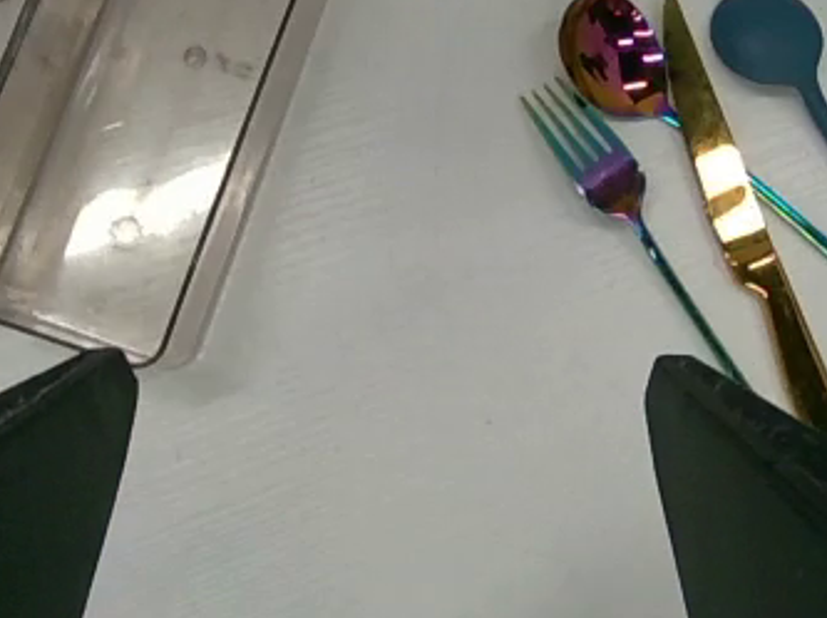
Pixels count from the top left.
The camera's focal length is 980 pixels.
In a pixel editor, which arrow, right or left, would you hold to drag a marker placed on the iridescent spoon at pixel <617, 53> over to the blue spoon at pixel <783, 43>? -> Right
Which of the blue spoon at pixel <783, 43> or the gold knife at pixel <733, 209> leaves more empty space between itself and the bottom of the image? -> The blue spoon
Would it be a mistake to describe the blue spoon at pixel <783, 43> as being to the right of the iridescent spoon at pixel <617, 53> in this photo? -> No
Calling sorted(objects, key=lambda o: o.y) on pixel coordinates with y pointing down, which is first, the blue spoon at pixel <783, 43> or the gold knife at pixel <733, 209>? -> The blue spoon
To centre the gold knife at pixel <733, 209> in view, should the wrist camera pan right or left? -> Right
